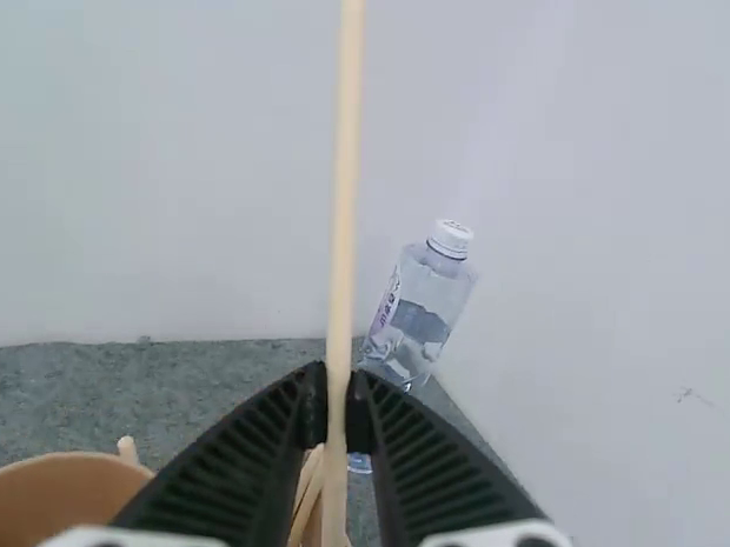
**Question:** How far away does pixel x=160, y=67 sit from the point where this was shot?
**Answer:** 41.7 centimetres

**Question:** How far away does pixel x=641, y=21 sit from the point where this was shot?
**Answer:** 45.8 centimetres

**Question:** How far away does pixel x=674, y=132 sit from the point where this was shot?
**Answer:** 43.4 centimetres

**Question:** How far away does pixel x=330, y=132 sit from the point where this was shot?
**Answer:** 51.5 centimetres

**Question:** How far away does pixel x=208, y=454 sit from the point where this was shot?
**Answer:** 9.3 centimetres

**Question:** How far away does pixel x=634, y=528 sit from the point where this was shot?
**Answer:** 44.7 centimetres

